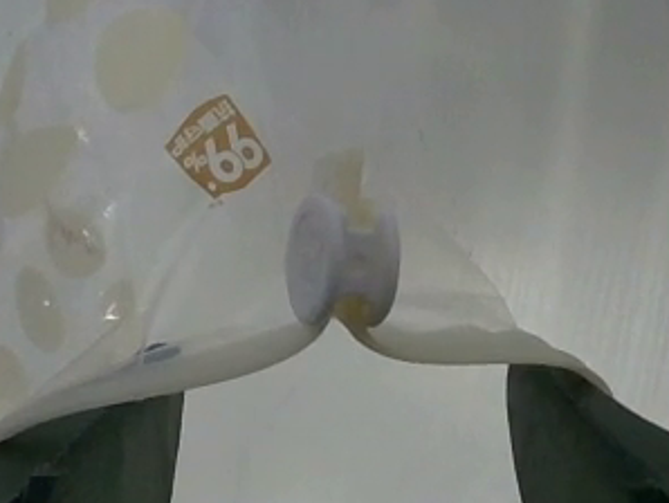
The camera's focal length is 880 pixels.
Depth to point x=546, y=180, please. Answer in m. About 0.24 meters.
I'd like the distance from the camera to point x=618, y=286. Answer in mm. 235 millimeters.
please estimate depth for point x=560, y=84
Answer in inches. Looks like 9 inches.
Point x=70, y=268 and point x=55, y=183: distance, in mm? The distance is about 33 millimeters.
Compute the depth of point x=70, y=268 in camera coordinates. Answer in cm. Roughly 34 centimeters.
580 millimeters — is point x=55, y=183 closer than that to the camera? Yep
